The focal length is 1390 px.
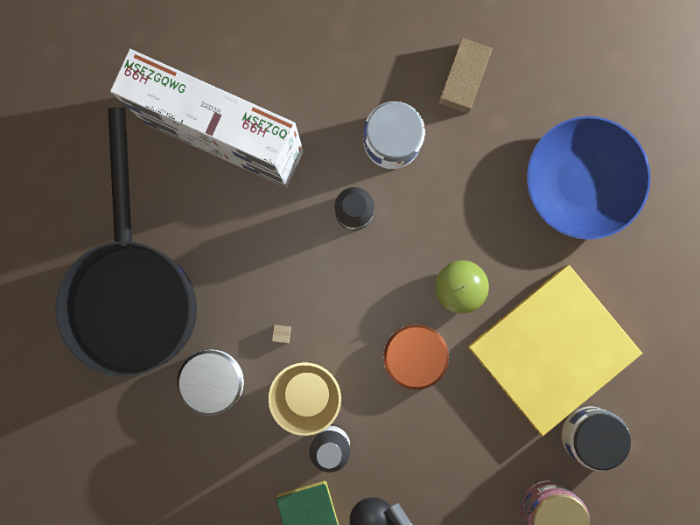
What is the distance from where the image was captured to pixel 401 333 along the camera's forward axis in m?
1.80

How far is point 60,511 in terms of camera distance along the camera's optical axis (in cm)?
182.7

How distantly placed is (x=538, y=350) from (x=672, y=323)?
0.616 ft

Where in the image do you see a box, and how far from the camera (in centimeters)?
(465, 75), 180.1 centimeters

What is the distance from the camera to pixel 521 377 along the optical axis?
180.0 centimetres

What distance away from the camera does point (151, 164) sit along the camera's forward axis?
72.54 inches

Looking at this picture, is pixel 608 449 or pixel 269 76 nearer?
pixel 608 449

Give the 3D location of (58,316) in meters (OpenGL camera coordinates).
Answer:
(-0.365, -0.067, -1.742)

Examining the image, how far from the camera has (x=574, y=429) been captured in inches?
68.99

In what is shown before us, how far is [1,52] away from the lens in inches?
72.73

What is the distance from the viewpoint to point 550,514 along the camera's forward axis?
5.595ft

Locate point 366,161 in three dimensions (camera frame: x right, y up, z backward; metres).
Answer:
(0.021, 0.134, -1.843)

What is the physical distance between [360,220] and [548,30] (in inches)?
14.68

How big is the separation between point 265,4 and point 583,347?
0.62 metres

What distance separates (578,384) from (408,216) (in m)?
0.31

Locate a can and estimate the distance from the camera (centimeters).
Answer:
(416, 356), 179.9 centimeters

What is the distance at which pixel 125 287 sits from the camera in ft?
6.01
